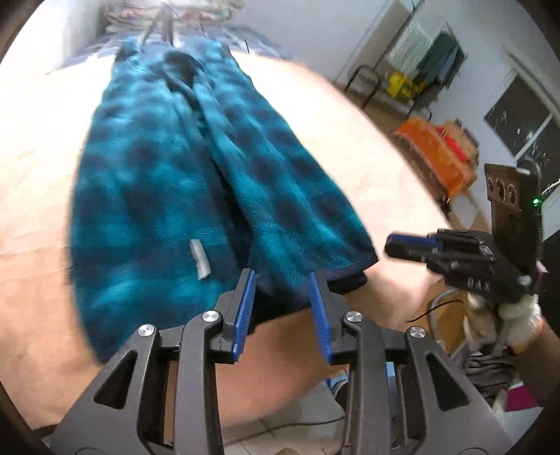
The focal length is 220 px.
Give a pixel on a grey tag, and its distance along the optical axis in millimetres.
(199, 258), 155 mm
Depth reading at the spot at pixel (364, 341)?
~67 mm
